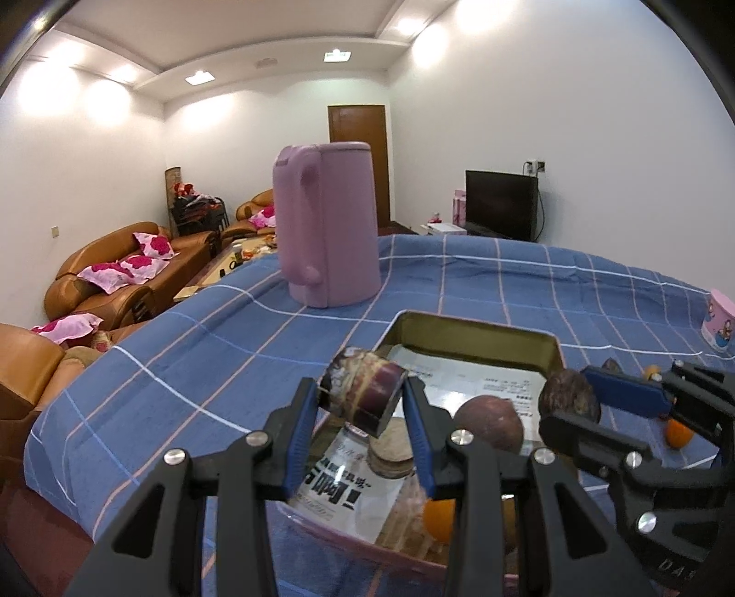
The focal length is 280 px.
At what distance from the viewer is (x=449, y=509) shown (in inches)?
4.16

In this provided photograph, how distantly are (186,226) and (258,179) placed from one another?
1.250 meters

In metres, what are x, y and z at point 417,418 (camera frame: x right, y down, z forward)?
(0.020, 0.035, 0.090)

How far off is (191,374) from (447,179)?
288.4cm

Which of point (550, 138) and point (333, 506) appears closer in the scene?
point (333, 506)

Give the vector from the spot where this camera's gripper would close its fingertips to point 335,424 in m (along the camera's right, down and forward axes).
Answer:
(-0.015, 0.036, 0.040)

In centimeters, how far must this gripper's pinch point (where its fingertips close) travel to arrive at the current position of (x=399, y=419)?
5.1

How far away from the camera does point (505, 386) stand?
21.5 cm

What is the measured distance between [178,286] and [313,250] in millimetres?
2224

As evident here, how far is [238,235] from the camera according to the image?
9.923 ft

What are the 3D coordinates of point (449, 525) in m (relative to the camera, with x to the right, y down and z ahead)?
(0.043, 0.100, 0.100)

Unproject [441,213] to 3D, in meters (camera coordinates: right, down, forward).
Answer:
(0.880, -1.088, 2.806)

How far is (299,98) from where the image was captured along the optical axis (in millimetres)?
3183

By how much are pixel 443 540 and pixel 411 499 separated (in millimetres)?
40

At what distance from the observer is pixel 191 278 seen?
7.494ft

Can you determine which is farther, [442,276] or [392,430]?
[442,276]

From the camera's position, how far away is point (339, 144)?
0.289m

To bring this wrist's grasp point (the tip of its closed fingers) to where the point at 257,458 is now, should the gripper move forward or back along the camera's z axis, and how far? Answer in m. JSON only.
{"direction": "back", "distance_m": 0.061}

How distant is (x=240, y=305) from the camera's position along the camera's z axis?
352mm

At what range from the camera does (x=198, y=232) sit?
3253 millimetres

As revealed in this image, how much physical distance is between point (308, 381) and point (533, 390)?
20.1cm

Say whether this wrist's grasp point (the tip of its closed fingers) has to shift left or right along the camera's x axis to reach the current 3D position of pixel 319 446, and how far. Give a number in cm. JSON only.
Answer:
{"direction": "left", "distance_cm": 2.4}

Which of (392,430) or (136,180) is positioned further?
(136,180)

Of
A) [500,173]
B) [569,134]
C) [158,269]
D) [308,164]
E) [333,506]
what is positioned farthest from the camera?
[158,269]

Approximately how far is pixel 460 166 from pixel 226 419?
2685mm

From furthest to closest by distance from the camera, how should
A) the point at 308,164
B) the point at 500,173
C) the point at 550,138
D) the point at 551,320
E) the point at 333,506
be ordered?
the point at 500,173 > the point at 550,138 > the point at 551,320 > the point at 308,164 > the point at 333,506

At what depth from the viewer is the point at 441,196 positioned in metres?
2.709
